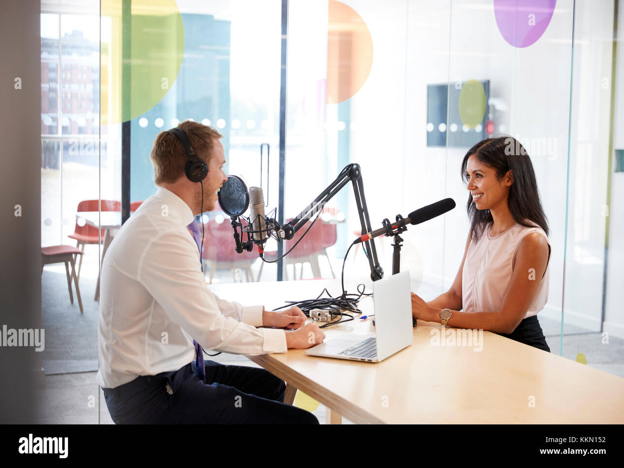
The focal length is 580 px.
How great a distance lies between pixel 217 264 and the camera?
3754 mm

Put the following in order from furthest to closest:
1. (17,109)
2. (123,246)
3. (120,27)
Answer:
(120,27) → (17,109) → (123,246)

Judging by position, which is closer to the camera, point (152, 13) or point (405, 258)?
point (152, 13)

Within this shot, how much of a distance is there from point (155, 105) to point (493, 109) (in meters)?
2.37

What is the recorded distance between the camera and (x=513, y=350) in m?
1.71

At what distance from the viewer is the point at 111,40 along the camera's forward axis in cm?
339

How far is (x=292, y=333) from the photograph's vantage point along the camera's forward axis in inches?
67.9

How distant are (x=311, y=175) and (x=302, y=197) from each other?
0.51 ft

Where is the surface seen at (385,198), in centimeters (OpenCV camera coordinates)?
(50, -24, 400)

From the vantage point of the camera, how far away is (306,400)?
10.0ft

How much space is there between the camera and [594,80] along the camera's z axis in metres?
4.17

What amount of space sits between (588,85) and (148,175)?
3125mm

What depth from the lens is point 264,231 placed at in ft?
6.53

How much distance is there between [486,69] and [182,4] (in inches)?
83.8

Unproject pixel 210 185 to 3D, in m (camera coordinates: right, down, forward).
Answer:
(-0.32, -0.15, 1.82)

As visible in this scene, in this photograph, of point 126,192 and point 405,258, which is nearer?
point 126,192

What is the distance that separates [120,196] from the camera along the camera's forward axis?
11.7 feet

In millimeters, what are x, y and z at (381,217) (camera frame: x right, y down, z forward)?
(474, -112, 4008)

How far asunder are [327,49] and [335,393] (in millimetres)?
2843

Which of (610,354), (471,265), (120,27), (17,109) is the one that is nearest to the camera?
(471,265)

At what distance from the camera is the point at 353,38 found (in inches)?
148

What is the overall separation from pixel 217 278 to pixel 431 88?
1.94 m

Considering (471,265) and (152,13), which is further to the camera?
(152,13)
